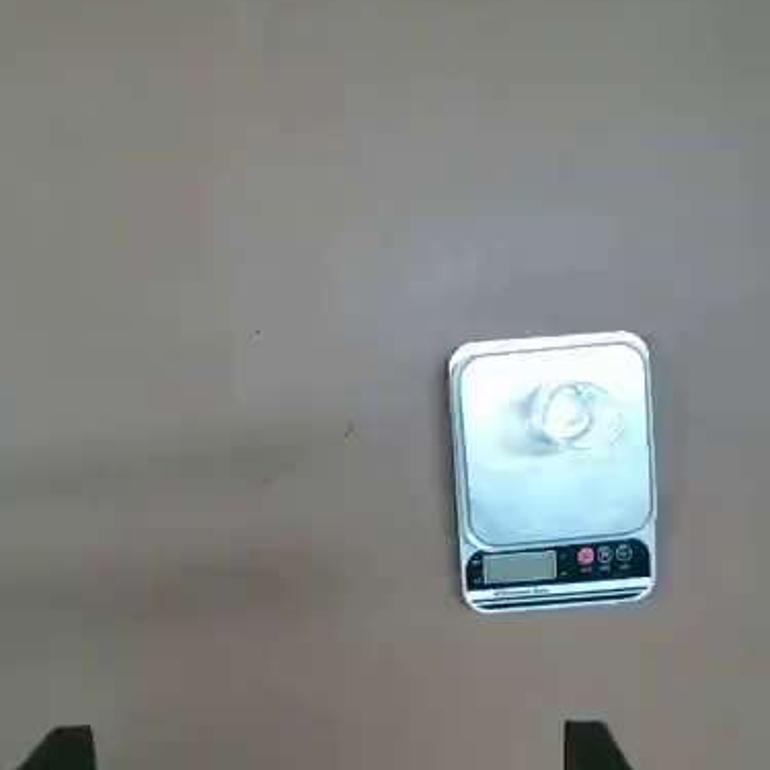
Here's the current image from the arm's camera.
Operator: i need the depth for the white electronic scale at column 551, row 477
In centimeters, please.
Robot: ~57.8 centimetres.
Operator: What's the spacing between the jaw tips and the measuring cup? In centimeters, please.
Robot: ~44.4 centimetres.
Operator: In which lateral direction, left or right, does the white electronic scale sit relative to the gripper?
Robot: Right.
